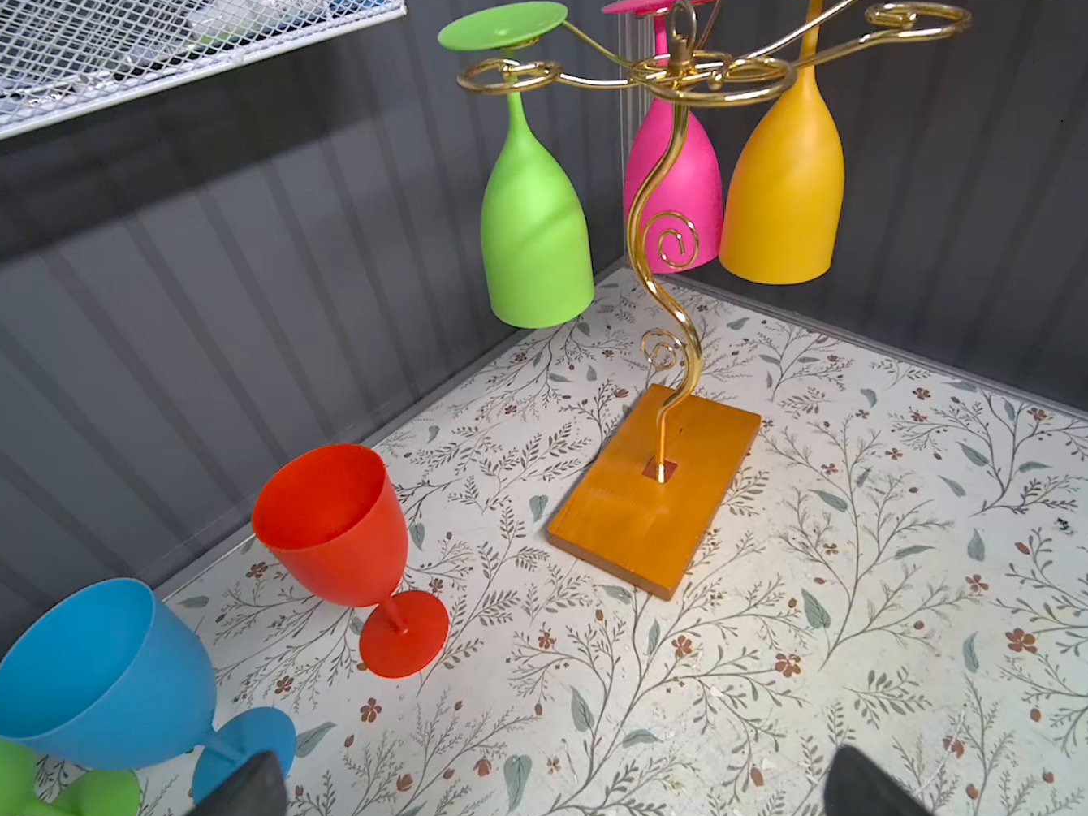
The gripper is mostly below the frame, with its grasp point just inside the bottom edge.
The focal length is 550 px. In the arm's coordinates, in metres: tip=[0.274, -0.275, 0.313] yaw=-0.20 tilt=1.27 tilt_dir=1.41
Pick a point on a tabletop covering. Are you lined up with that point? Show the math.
Tabletop covering: at (869, 655)
Going straight down, the gripper lands: below the picture
Offset right in the picture ≈ 0.194 m
Offset up in the picture ≈ 0.163 m
Picture right, in the arm's axes = (cos(yaw), sin(yaw)) = (cos(-0.20), sin(-0.20)) = (0.980, -0.199)
Picture up, in the arm's axes = (-sin(yaw), cos(yaw)) = (0.199, 0.980)
Move = offset right × picture right + offset up × picture up = 0.194 × (0.980, -0.199) + 0.163 × (0.199, 0.980) = (0.223, 0.121) m
New position = tip + move = (0.274, -0.275) + (0.223, 0.121) = (0.497, -0.154) m
Distance to move = √(0.223² + 0.121²) = 0.254 m
Lined up (within 0.02 m)? 0.254 ≥ 0.02, so no
